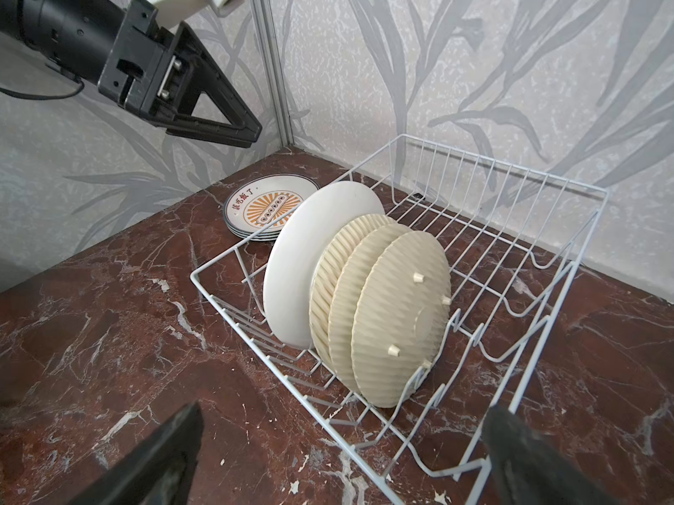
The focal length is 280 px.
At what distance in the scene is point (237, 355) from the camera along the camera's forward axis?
0.390 meters

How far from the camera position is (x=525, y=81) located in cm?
42.1

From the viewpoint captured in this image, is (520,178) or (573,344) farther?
(520,178)

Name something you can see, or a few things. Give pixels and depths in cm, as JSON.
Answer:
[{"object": "yellow woven plates", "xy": [399, 328], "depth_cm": 26.6}]

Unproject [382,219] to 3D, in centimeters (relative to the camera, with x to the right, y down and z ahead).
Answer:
(5.2, -3.6, 32.6)

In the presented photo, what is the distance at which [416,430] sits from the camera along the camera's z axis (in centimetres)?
29.2

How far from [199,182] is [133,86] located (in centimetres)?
61.5

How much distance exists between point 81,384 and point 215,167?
1.798 feet

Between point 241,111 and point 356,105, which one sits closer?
point 241,111

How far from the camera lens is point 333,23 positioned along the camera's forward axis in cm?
59.0

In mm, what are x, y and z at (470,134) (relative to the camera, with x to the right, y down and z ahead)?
(242, -200, 512)

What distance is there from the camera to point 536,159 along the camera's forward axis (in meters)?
0.462

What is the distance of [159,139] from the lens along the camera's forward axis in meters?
0.663

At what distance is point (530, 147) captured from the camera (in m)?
0.460

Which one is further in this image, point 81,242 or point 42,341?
point 81,242

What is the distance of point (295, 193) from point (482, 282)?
0.405m

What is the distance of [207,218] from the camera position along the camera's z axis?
620mm

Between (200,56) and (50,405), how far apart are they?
445mm
